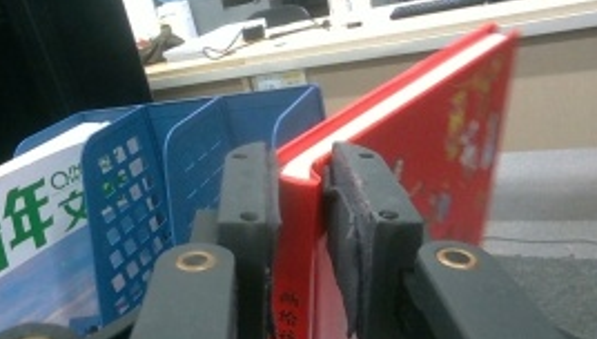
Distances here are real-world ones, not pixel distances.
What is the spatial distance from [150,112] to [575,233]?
1.612 metres

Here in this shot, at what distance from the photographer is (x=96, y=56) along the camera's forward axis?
1.313 m

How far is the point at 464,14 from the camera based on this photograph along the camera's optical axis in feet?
4.791

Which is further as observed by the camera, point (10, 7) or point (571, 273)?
point (571, 273)

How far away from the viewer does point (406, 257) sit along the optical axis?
8.0 cm

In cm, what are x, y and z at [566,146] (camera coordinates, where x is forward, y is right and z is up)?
(146.7, 77.2, 6.9)

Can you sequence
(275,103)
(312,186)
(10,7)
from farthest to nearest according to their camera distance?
(10,7) → (275,103) → (312,186)

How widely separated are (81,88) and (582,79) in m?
1.398

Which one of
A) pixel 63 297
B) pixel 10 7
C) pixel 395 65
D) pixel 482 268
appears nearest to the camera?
pixel 482 268

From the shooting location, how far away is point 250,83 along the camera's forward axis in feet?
5.344

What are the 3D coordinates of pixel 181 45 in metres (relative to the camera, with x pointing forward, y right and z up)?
(1.884, -0.469, 0.494)

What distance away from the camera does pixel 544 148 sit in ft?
4.871

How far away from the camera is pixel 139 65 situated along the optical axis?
1.324 metres

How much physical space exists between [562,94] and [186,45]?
128.7cm

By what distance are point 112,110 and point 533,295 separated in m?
1.362

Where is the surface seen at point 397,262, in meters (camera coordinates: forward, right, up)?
(0.080, 0.016, -0.015)

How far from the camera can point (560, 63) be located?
4.441ft

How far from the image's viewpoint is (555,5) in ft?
4.294

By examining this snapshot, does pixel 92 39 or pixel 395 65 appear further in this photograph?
pixel 395 65

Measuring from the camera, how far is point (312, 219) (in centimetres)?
10.4

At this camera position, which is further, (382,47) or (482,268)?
(382,47)

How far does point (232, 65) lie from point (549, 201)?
122.8 centimetres

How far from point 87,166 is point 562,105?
4.560ft
